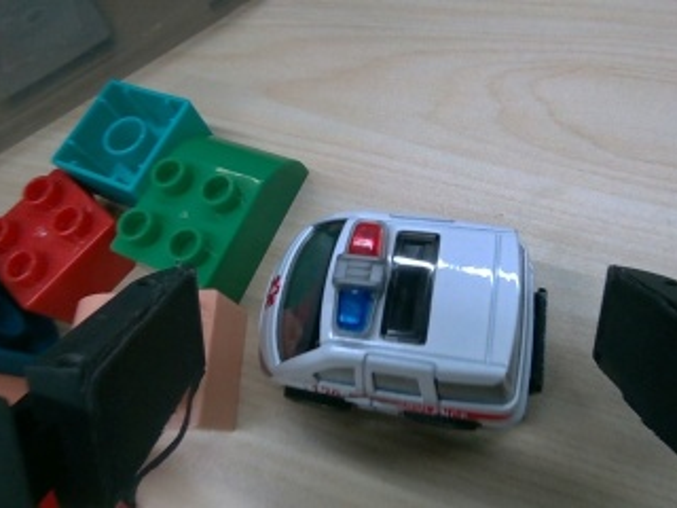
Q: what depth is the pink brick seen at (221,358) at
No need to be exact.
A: 11 cm.
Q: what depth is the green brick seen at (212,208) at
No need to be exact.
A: 12 cm.
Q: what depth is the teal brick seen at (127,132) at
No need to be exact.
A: 14 cm.
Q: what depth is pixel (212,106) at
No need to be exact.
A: 16 cm.
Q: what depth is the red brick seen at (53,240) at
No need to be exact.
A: 13 cm.
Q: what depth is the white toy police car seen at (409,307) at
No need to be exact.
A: 8 cm.
